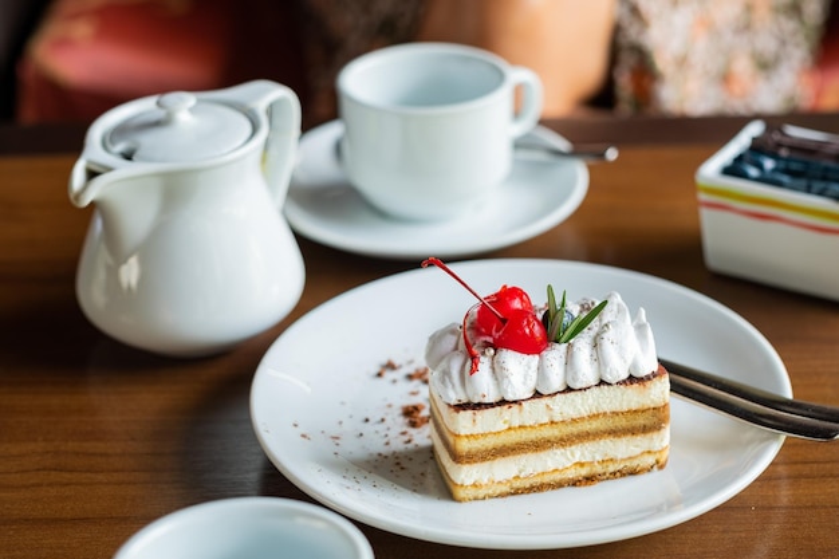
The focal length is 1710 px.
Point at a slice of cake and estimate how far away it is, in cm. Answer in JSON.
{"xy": [544, 397], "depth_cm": 62.2}
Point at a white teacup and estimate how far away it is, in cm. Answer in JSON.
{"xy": [432, 126], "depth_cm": 78.6}
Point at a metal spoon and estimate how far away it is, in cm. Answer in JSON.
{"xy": [552, 150], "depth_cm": 87.0}
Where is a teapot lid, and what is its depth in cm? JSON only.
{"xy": [180, 130], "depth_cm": 70.0}
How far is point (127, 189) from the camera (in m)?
0.682
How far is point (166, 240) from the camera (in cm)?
69.6
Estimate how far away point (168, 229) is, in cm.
69.6
